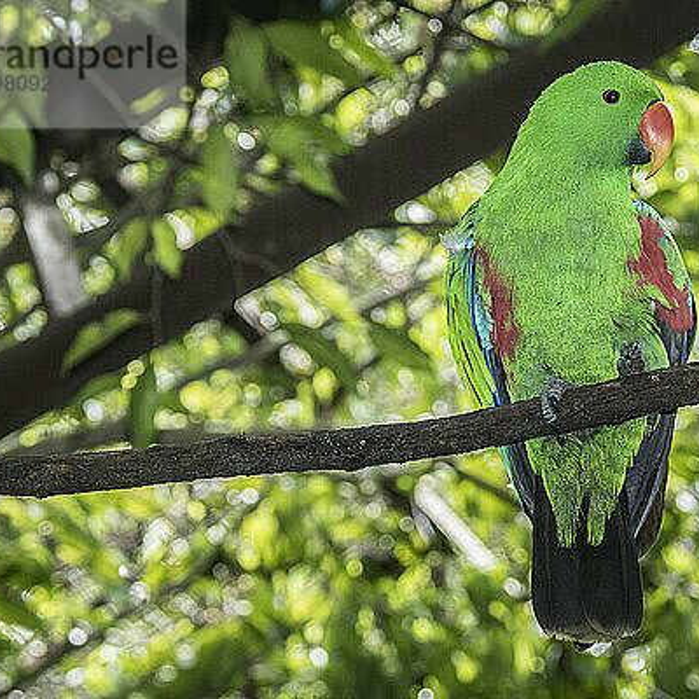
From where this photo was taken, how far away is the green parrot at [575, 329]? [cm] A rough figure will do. 102
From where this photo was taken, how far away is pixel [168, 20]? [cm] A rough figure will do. 120
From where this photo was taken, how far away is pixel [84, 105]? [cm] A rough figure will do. 130
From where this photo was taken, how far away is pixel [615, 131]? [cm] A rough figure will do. 100
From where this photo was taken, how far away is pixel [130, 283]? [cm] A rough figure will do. 129
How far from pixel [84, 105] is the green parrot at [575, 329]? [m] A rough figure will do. 0.48
